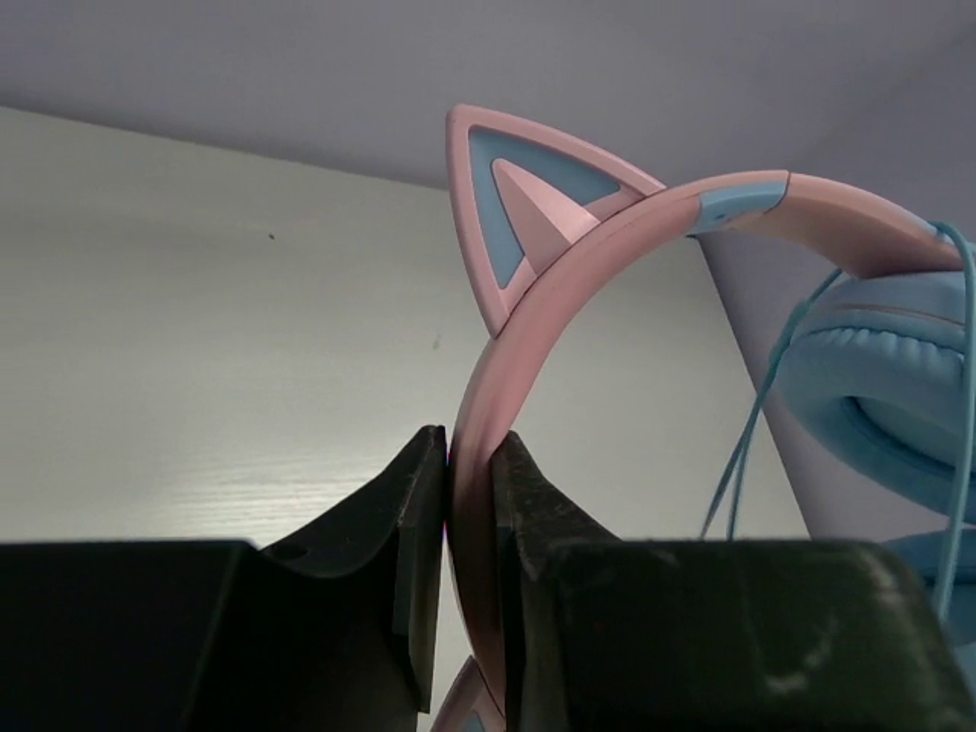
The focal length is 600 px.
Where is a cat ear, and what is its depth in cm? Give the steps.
Position in the image: (534, 186)
Edge pixels: (449, 114), (567, 248)
Size in pixels = sqrt((567 - 449)^2 + (248 - 114)^2) = 179 px
True size: about 4.1 cm
Depth = focal length * true size / size in pixels = 600 * 4.1 / 179 = 13.7 cm
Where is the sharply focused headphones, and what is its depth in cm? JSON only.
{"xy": [554, 214], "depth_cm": 13.8}
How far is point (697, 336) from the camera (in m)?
0.76
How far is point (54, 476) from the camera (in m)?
0.37
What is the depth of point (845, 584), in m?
0.03
